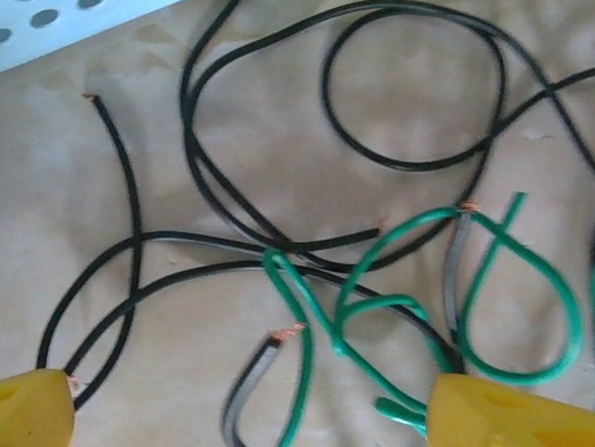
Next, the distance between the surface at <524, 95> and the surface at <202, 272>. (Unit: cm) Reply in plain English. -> Estimated: 13.6cm.
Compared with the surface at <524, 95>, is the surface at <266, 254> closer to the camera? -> Yes.
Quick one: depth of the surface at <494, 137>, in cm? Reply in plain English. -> 19.0cm.
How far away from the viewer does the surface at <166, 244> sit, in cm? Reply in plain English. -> Estimated at 16.2cm.
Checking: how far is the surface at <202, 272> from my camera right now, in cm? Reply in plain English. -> Depth: 16.1cm.
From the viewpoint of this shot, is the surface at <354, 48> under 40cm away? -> Yes.
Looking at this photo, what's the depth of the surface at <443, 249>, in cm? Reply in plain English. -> 18.1cm.
